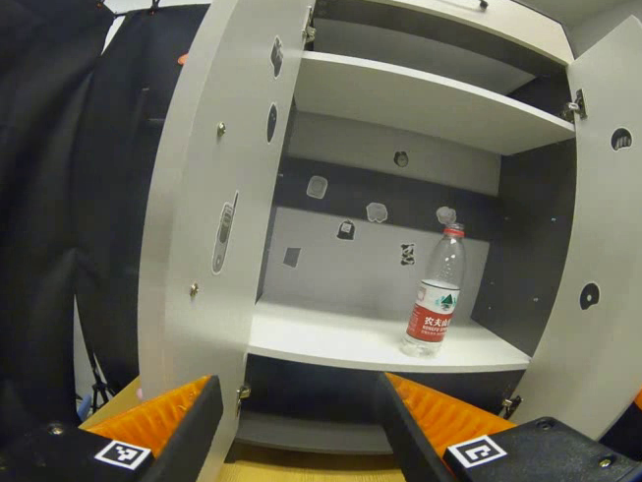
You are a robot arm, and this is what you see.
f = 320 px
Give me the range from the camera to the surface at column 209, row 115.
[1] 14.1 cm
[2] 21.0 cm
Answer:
1
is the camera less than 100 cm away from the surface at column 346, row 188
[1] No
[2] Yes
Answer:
2
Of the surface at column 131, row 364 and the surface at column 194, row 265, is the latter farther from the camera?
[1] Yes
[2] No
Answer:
2
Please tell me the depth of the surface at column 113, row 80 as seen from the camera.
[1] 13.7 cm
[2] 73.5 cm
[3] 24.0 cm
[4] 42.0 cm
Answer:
2
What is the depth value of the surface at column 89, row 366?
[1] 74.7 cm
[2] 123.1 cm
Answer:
1
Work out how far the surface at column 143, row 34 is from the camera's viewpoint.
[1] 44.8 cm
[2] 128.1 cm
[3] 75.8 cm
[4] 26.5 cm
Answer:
3
